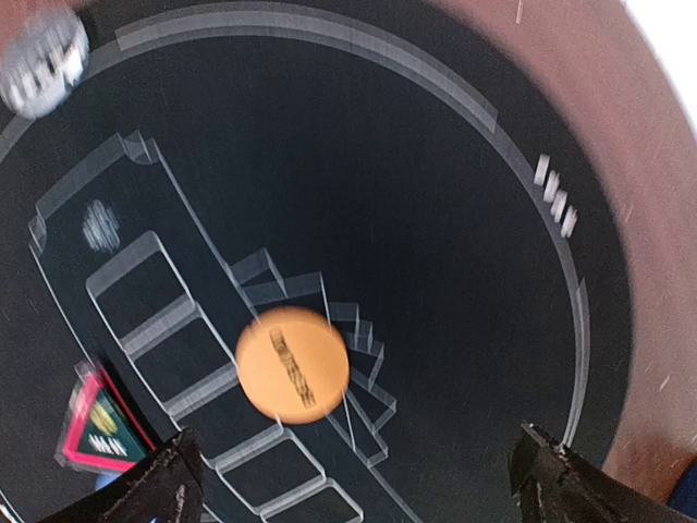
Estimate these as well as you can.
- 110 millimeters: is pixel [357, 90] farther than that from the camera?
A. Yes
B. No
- A
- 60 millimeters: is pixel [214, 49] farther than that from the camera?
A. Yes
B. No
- A
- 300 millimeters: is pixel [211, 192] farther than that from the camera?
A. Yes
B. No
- B
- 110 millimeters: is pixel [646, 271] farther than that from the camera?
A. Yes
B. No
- A
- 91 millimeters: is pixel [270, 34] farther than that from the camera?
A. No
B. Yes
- B
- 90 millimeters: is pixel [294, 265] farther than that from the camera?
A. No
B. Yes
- B
